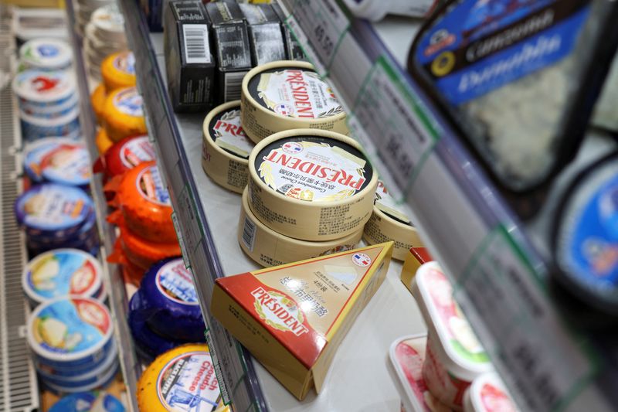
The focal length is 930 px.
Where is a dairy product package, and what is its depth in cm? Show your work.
Position in the image: (300, 311)
Opposite edges: (239, 341), (389, 262)
Size in the image = √((389 - 239)² + (341 - 262)²) = 170 px
Real size ≈ 12.9 cm
Depth = focal length · real size / size in the image = 930 · 12.9 / 170 = 70.6 cm
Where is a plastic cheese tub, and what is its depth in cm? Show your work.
Position in the image: (446, 338)
Opposite edges: (429, 262), (462, 406)
Size in the image = √((462 - 429)² + (406 - 262)²) = 148 px
Real size ≈ 10.1 cm
Depth = focal length · real size / size in the image = 930 · 10.1 / 148 = 63.5 cm
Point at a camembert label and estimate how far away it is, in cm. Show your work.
Position in the image: (314, 168)
Opposite edges: (255, 162), (372, 175)
Size in the image = √((372 - 255)² + (175 - 162)²) = 118 px
Real size ≈ 9.9 cm
Depth = focal length · real size / size in the image = 930 · 9.9 / 118 = 78.0 cm
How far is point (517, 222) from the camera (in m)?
0.467
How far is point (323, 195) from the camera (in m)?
0.753
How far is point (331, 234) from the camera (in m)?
0.763
